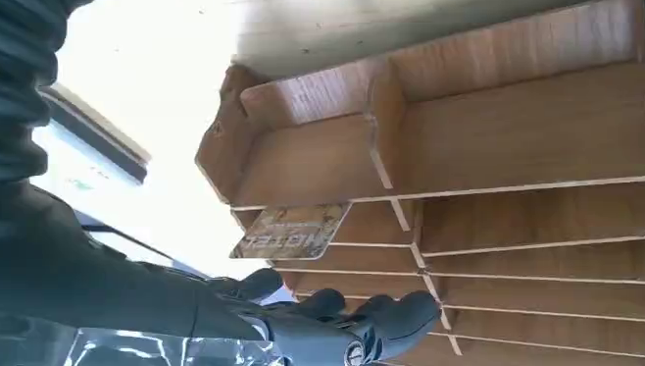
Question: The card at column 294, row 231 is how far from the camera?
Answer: ~19.2 cm

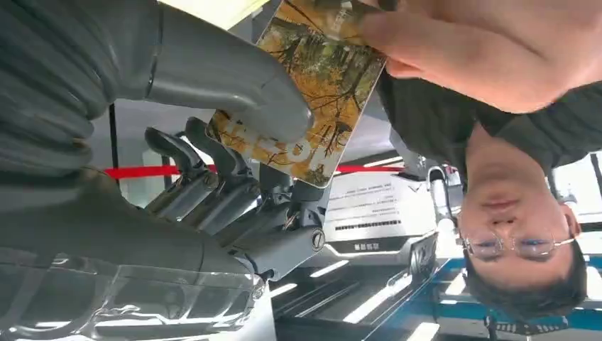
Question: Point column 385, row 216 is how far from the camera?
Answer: ~588.0 cm

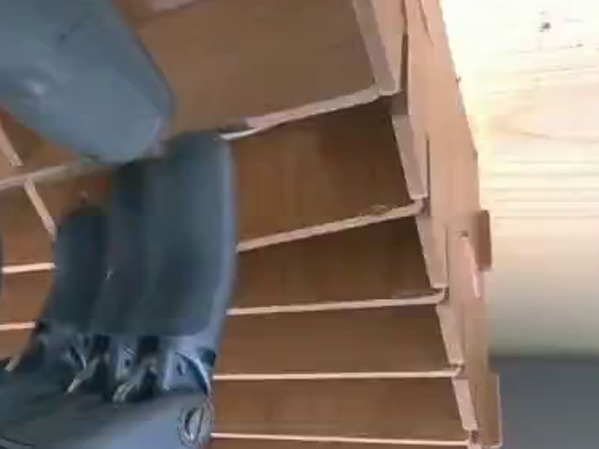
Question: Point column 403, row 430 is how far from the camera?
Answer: ~20.3 cm

